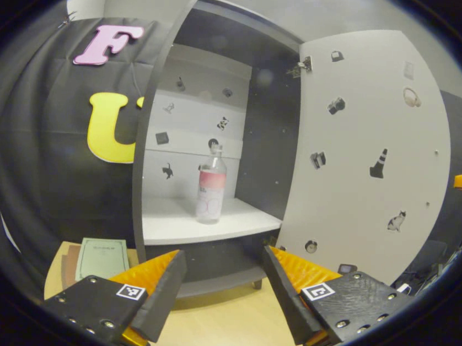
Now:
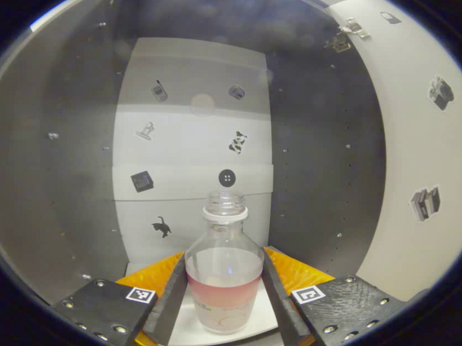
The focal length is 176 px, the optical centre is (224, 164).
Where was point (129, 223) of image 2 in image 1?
[147, 165]
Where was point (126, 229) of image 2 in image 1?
[144, 169]
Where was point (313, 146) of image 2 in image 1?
[266, 130]
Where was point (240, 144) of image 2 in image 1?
[224, 124]
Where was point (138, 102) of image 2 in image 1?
[166, 89]
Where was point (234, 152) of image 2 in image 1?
[219, 129]
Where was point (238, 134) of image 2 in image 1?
[224, 118]
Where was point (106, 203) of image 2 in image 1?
[141, 147]
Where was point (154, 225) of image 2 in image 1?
[163, 169]
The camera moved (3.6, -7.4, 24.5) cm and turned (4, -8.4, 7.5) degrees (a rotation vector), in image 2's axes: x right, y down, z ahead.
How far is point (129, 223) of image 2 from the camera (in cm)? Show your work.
Match in image 1: (147, 165)
Lens distortion: too large to triangulate
Estimated depth ≈ 31.3 cm
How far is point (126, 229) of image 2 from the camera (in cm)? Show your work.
Match in image 1: (144, 169)
Lens distortion: too large to triangulate
Estimated depth ≈ 31.0 cm
